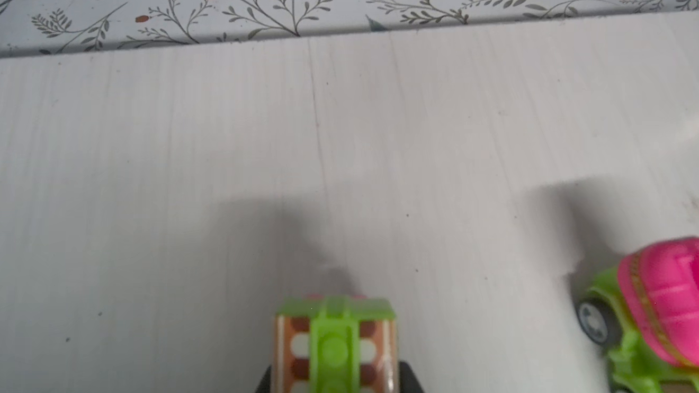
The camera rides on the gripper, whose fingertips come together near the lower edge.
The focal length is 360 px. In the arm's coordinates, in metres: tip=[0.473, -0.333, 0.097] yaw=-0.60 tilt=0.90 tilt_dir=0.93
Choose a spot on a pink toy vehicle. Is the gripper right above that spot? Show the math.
Pink toy vehicle: pixel (334, 379)
Where the gripper would land: (334, 386)
Error right in the picture ≈ -0.001 m
Error up in the picture ≈ 0.003 m
Picture right, in the arm's axes = (cos(yaw), sin(yaw)) = (cos(-0.60), sin(-0.60)) = (0.825, -0.565)
Picture up, in the arm's axes = (-sin(yaw), cos(yaw)) = (0.565, 0.825)
Move = error right × picture right + error up × picture up = -0.001 × (0.825, -0.565) + 0.003 × (0.565, 0.825) = (0.001, 0.003) m
Target = tip + move = (0.473, -0.333) + (0.001, 0.003) = (0.474, -0.330) m
Distance to move = √(0.001² + 0.003²) = 0.003 m
Lined up (within 0.02 m)? 0.003 < 0.02, so yes
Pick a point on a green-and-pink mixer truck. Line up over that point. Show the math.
Green-and-pink mixer truck: pixel (687, 358)
Where the gripper would land: (334, 386)
Error right in the picture ≈ 0.086 m
Error up in the picture ≈ 0.005 m
Picture right, in the arm's axes = (cos(yaw), sin(yaw)) = (cos(-0.60), sin(-0.60)) = (0.825, -0.565)
Picture up, in the arm's axes = (-sin(yaw), cos(yaw)) = (0.565, 0.825)
Move = error right × picture right + error up × picture up = 0.086 × (0.825, -0.565) + 0.005 × (0.565, 0.825) = (0.074, -0.044) m
Target = tip + move = (0.473, -0.333) + (0.074, -0.044) = (0.547, -0.377) m
Distance to move = √(0.074² + (-0.044)²) = 0.086 m
Lined up to begin with (within 0.02 m)? 0.086 ≥ 0.02, so no
